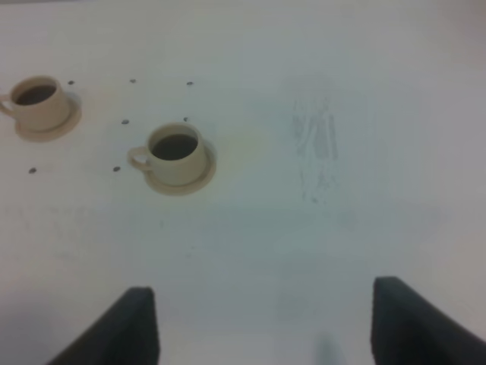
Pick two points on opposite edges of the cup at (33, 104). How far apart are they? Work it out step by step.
Real size ≈ 6.3 cm
Edge pixels: (21, 81), (47, 130)
Size in the image = √((47 − 21)² + (130 − 81)²) = 55 px
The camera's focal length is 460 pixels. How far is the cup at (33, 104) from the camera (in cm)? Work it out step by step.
Distance from the camera = focal length × real size / size in the image = 460 × 6.3 / 55 = 52.7 cm
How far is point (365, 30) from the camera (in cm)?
61.6
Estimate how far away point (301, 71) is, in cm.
56.7
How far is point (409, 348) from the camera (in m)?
0.108
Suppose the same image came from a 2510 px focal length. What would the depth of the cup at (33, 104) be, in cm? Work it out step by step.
Distance from the camera = focal length × real size / size in the image = 2510 × 6.3 / 55 = 287.5 cm
